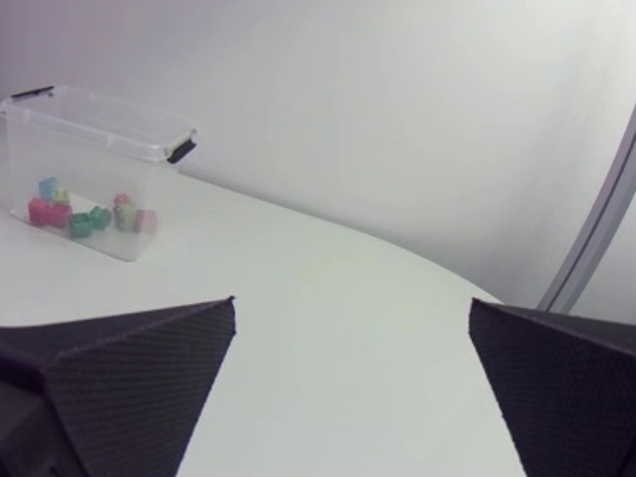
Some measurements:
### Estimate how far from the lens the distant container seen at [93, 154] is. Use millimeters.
Its depth is about 411 mm.

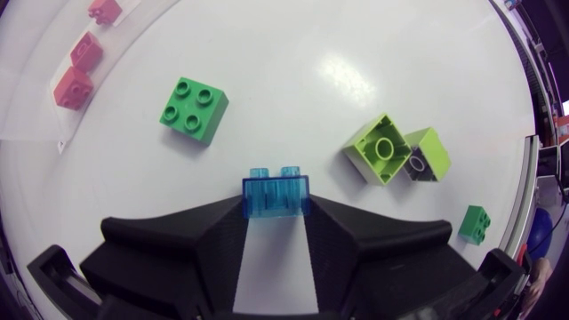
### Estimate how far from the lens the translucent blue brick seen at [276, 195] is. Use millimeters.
Its depth is about 93 mm.

